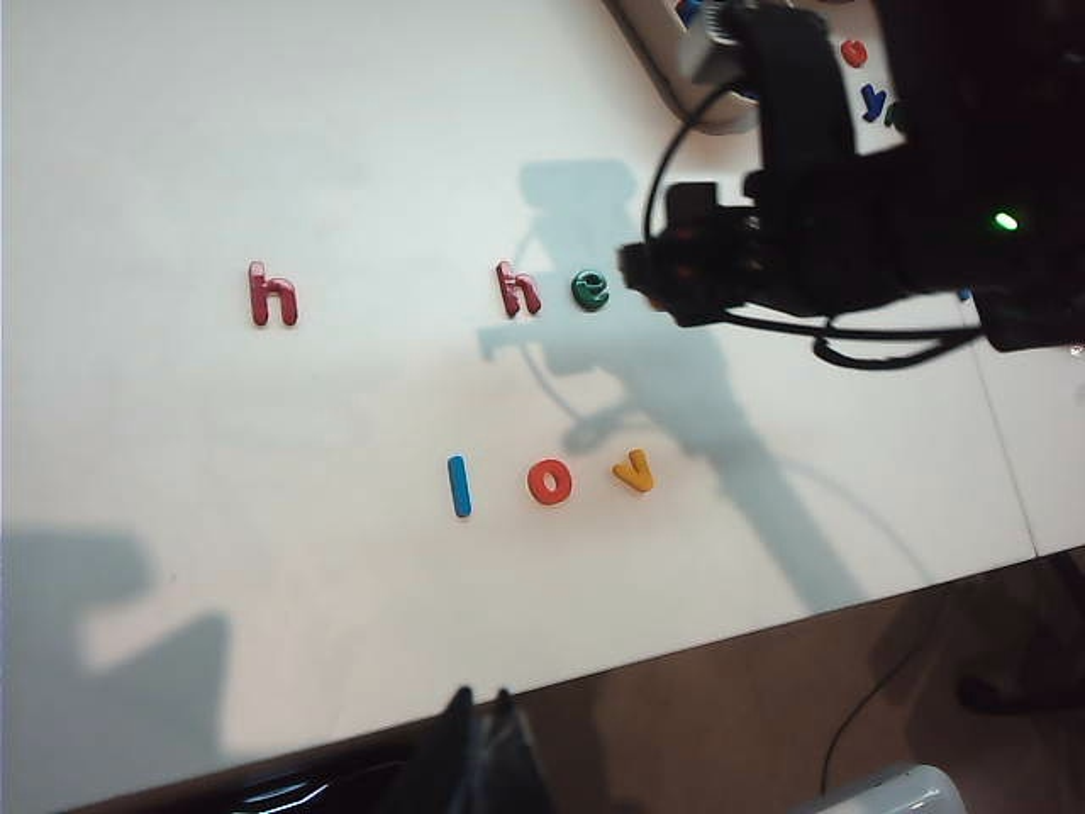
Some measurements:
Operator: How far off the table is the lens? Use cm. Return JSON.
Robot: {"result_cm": 38.1}
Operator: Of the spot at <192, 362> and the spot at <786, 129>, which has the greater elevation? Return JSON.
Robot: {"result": "spot at <786, 129>"}
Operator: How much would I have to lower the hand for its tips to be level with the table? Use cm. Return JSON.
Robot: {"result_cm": 28.4}
